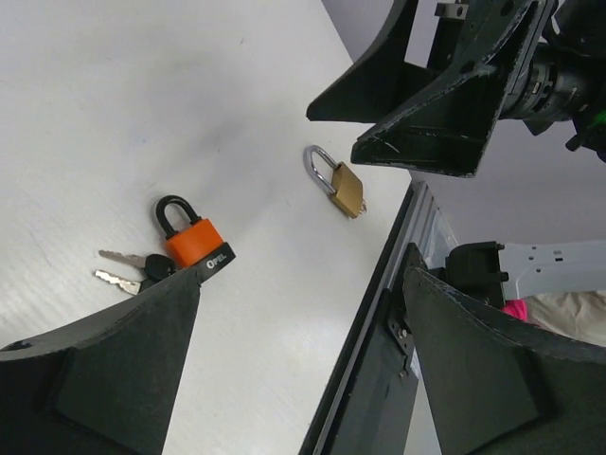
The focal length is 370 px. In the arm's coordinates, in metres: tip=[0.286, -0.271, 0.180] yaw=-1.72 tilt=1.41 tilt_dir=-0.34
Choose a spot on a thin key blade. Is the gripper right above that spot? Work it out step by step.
Thin key blade: at (129, 286)
Where the gripper would land: (112, 325)
Gap right in the picture ≈ 0.005 m
Gap up in the picture ≈ 0.028 m
Picture right, in the arm's axes = (cos(yaw), sin(yaw)) = (cos(-1.72), sin(-1.72)) = (-0.149, -0.989)
Picture up, in the arm's axes = (-sin(yaw), cos(yaw)) = (0.989, -0.149)
Move = gap right × picture right + gap up × picture up = 0.005 × (-0.149, -0.989) + 0.028 × (0.989, -0.149) = (0.027, -0.009) m
New position = tip + move = (0.286, -0.271) + (0.027, -0.009) = (0.313, -0.280) m
Length of the move = √(0.027² + (-0.009)²) = 0.028 m
Lined up (within 0.02 m)? 0.028 ≥ 0.02, so no
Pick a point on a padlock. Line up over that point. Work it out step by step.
Padlock: at (344, 190)
Where the gripper would land: (112, 325)
Gap right in the picture ≈ 0.257 m
Gap up in the picture ≈ 0.217 m
Picture right, in the arm's axes = (cos(yaw), sin(yaw)) = (cos(-1.72), sin(-1.72)) = (-0.149, -0.989)
Picture up, in the arm's axes = (-sin(yaw), cos(yaw)) = (0.989, -0.149)
Move = gap right × picture right + gap up × picture up = 0.257 × (-0.149, -0.989) + 0.217 × (0.989, -0.149) = (0.176, -0.287) m
New position = tip + move = (0.286, -0.271) + (0.176, -0.287) = (0.462, -0.558) m
Length of the move = √(0.176² + (-0.287)²) = 0.337 m
Already lined up (within 0.02 m)? 0.337 ≥ 0.02, so no
